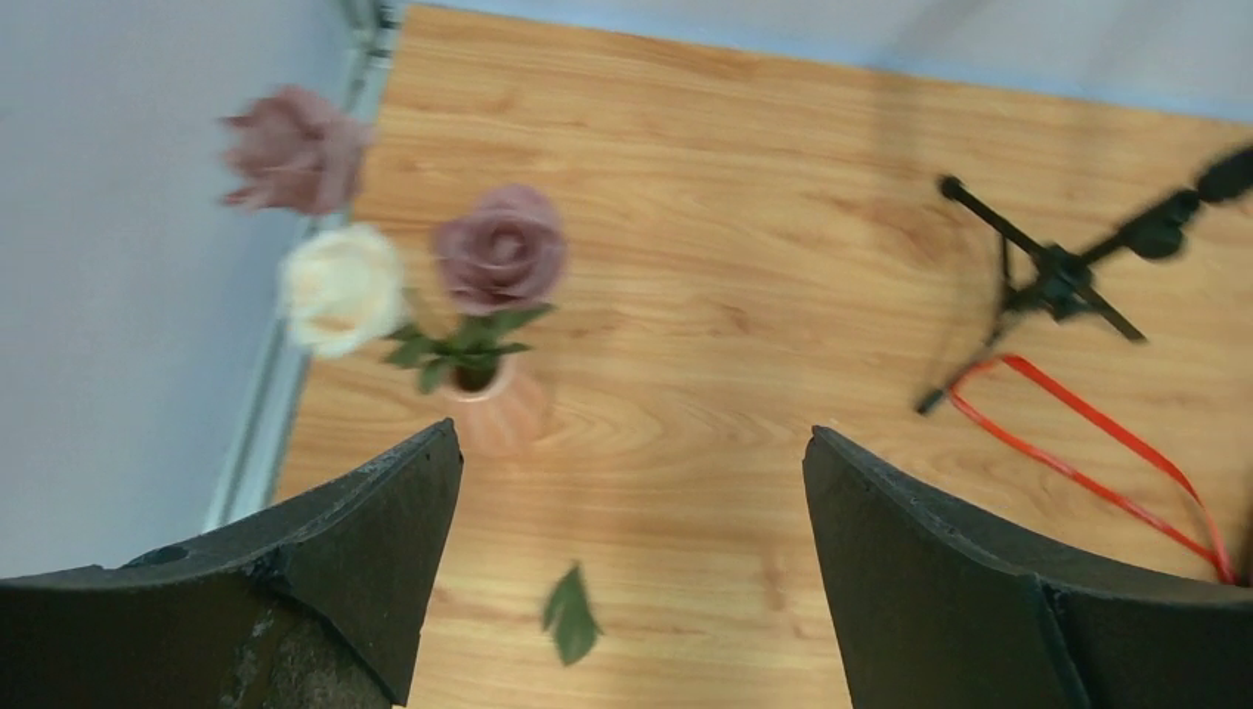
Subtracting the camera distance of the white rose seen at (x=342, y=273) from that of the vase seen at (x=498, y=414), is the result positive or negative?
positive
Towing the white rose seen at (x=342, y=273) and the vase seen at (x=498, y=414) away from the lens together, is the white rose seen at (x=342, y=273) the trailing one?
yes
Sorting the white rose seen at (x=342, y=273) and the vase seen at (x=498, y=414) by pixel row counted from the top, smallest first, which ends up first in the list: the vase seen at (x=498, y=414) or the white rose seen at (x=342, y=273)?
the white rose
